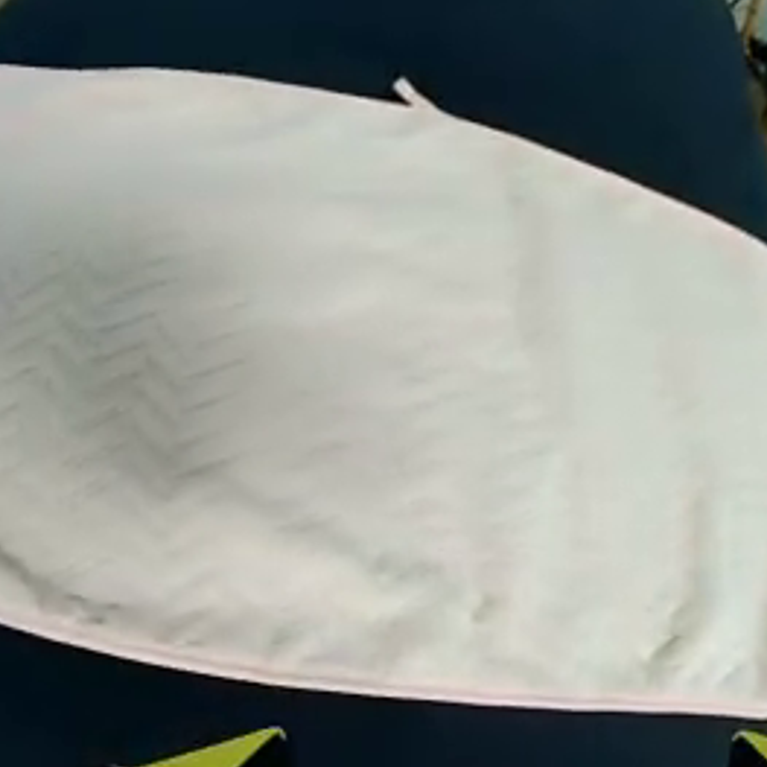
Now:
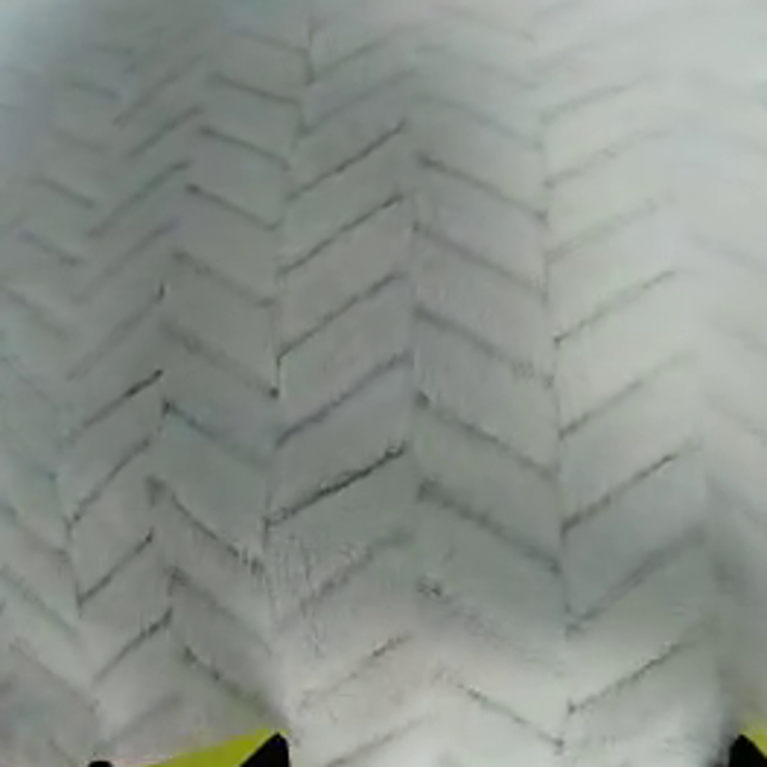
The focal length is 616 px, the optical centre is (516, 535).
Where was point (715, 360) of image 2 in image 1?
[456, 509]
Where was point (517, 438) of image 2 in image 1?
[377, 529]
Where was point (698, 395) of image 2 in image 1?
[446, 522]
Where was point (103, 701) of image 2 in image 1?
[172, 616]
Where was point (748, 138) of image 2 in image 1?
[493, 411]
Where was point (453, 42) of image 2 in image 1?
[377, 337]
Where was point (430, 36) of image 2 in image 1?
[367, 330]
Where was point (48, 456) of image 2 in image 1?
[157, 493]
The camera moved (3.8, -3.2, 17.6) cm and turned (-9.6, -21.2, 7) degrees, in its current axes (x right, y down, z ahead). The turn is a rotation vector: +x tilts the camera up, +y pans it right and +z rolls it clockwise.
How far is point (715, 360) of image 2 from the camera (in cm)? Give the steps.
In image 1: (456, 509)
Lens distortion: too large to triangulate
Estimated depth ≈ 10.8 cm
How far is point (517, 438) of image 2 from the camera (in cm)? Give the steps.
In image 1: (377, 529)
Lens distortion: small
Without the rotation = (377, 529) rotated by (9.6, 21.2, -7) degrees = (601, 428)
Parallax in x = 601 − 517 = 84 px
Pixels from centre = 601 − 516 = 85 px
Depth = (focal length × move right − pixels from centre × move ahead) / parallax = (616 × 3.8 − 85 × 17.6) / 84 = (2340.8 − 1496) / 84 = 844.8 / 84 = 10.1 cm
